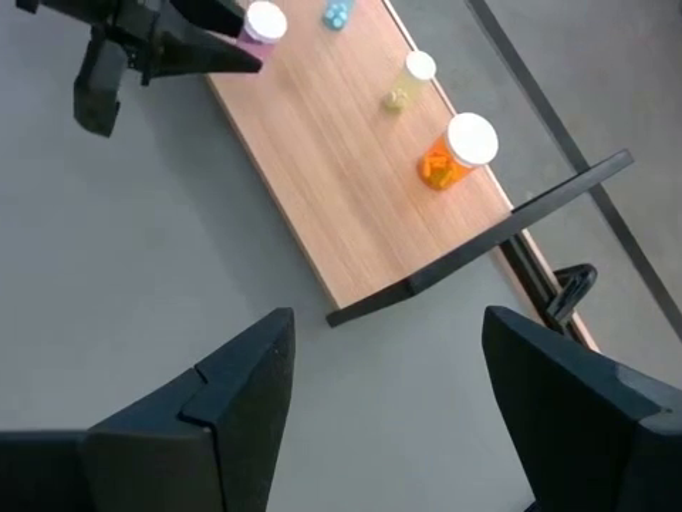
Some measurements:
- Find the depth of pixel 418,199. No need to be exact.
- roughly 16 inches
- If you stretched a string from the grey mat at 77,286 straight to pixel 318,127, how long would it be? No need to be exact.
- roughly 9 inches
- How far does the camera sit from the grey mat at 77,286? No need to be exact.
- roughly 14 inches
- What's the camera's distance to pixel 596,103? No need to be exact.
- roughly 66 inches
- For pixel 675,285 and pixel 537,384, whose distance to the camera is larger?
- pixel 675,285
- What is the direct line distance between pixel 185,398 and pixel 537,384? No need to be exact.
- roughly 2 inches
- What's nearer the camera in this picture, pixel 318,127 or pixel 185,398?
- pixel 185,398
- How far does pixel 658,332 lie from the point of view of this shot? No need to be exact.
- roughly 60 inches
